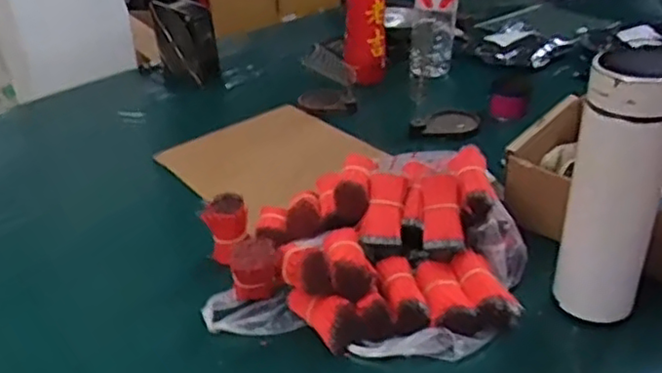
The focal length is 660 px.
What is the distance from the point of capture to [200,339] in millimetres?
564

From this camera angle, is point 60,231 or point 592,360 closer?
point 592,360

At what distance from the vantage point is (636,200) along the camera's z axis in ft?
1.786

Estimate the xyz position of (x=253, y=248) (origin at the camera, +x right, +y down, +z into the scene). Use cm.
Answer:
(-6.7, 5.4, 57.2)

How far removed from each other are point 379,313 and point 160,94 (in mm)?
593

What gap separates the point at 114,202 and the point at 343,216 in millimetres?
442

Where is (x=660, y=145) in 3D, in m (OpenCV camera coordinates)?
(0.235, -0.029, 0.503)

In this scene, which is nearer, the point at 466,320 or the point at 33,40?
the point at 466,320

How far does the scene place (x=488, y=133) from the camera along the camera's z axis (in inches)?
33.72

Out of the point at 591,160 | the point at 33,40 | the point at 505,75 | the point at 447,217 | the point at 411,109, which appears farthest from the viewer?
the point at 33,40

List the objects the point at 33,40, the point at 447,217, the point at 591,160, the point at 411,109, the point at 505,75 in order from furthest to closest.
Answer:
the point at 33,40 > the point at 505,75 > the point at 411,109 > the point at 447,217 > the point at 591,160

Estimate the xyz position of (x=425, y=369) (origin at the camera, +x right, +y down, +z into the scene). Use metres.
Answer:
(0.075, 0.147, 0.547)

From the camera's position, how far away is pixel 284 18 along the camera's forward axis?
227.9 cm

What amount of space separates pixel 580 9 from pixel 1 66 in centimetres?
153.4

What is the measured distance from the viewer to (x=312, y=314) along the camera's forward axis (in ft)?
1.869

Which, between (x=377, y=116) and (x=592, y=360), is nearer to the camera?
(x=592, y=360)

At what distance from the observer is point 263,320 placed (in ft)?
1.921

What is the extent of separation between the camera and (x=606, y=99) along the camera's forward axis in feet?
1.600

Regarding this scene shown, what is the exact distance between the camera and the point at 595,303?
1.925ft

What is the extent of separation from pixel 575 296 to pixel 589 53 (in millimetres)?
559

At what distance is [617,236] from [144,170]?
0.633 meters

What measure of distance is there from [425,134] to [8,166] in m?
0.550

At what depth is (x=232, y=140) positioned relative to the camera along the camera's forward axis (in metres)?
0.845
